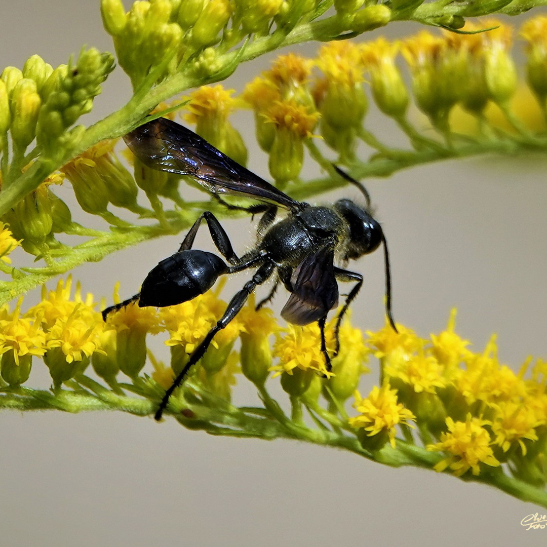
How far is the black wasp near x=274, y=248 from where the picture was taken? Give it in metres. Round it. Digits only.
0.10

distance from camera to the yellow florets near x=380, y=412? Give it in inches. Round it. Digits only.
3

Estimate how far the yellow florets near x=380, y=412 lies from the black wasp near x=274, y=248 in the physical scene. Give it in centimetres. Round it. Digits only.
2

